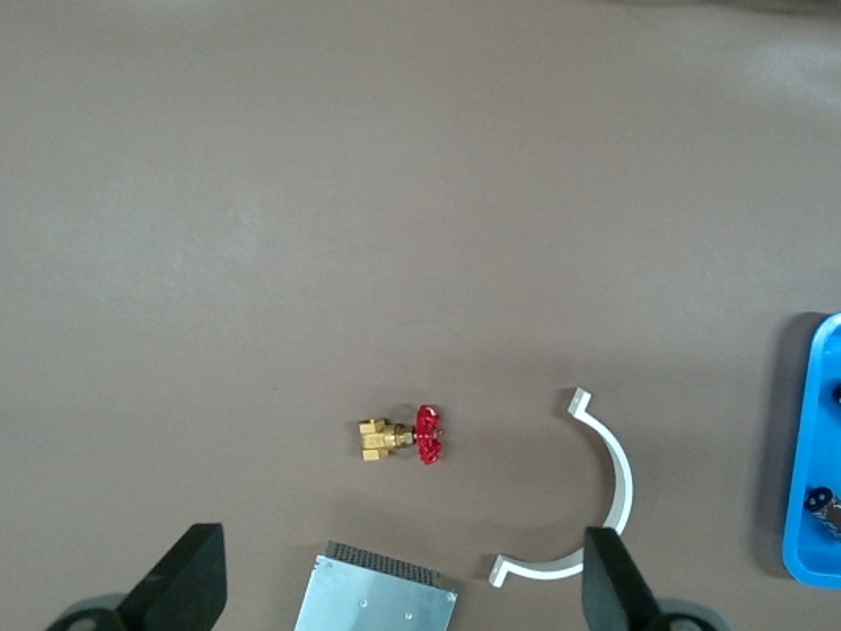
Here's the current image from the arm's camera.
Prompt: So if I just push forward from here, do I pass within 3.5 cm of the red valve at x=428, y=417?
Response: no

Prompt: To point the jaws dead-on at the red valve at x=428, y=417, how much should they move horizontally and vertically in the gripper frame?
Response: left by 0.2 cm, down by 4.7 cm

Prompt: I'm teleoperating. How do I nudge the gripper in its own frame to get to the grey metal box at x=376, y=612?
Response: left by 4.8 cm, down by 22.0 cm, forward by 35.4 cm

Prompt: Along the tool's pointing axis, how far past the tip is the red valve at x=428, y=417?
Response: roughly 36.7 cm

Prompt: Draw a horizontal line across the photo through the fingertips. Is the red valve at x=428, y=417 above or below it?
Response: above

